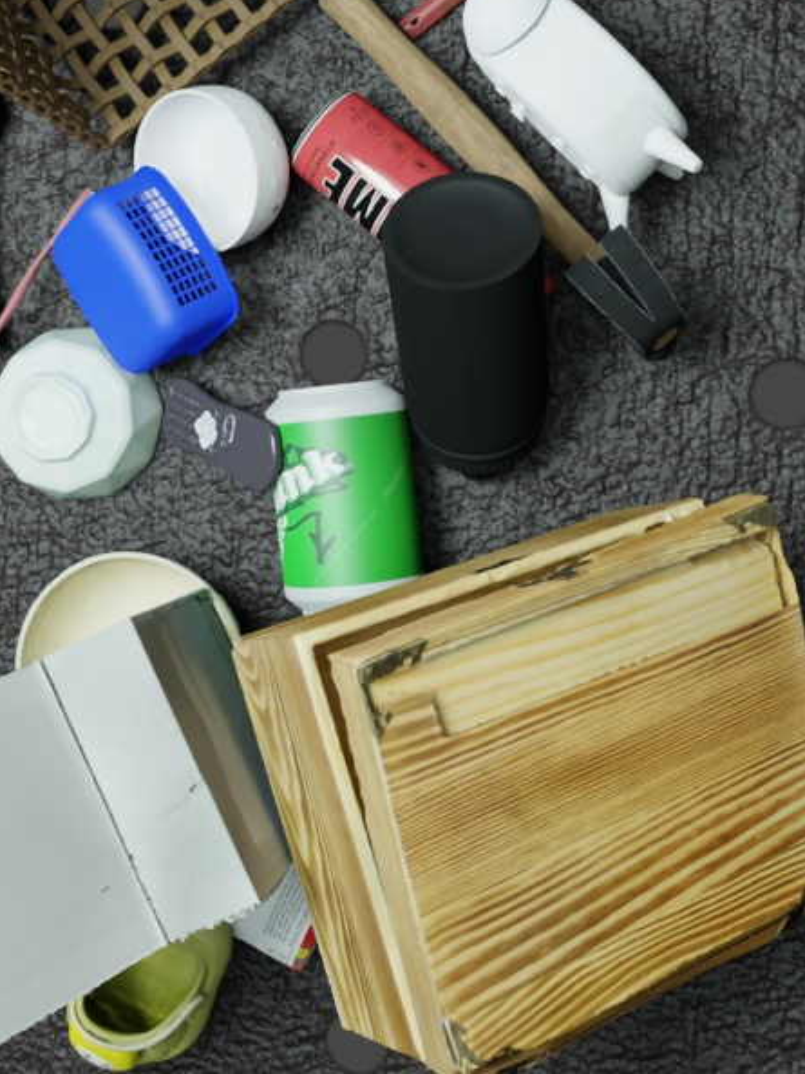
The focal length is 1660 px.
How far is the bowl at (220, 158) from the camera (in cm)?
104.6
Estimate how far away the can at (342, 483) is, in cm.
103.0
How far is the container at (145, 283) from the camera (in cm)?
104.6
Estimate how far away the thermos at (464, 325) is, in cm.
96.6
